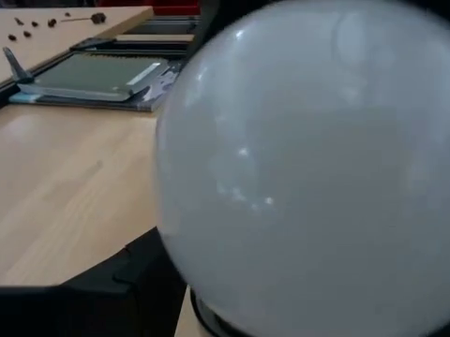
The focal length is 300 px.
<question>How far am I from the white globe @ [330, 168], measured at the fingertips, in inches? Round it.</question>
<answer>roughly 2 in</answer>
